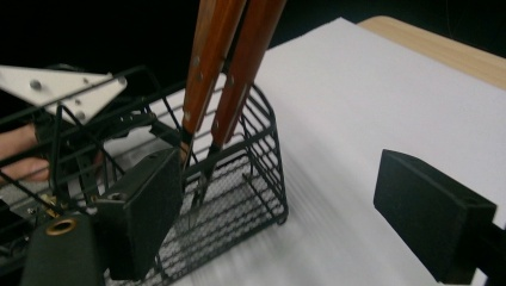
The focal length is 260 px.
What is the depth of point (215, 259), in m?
0.227
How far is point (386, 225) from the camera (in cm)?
22.1
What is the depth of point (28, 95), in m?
0.187
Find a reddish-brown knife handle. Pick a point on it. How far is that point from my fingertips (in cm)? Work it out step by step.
Where the fingertips would meet: at (273, 157), depth ≈ 11.2 cm
Reddish-brown knife handle: at (242, 70), depth ≈ 12.4 cm
Forward = object depth − fingertip depth = 12.4 − 11.2 = 1.2 cm
Right of the fingertips ≈ -1.3 cm
Down from the fingertips ≈ -4.1 cm
Distance = √(forward² + right² + down²) = √(1.2² + (-1.3)² + (-4.1)²) = 4.5 cm
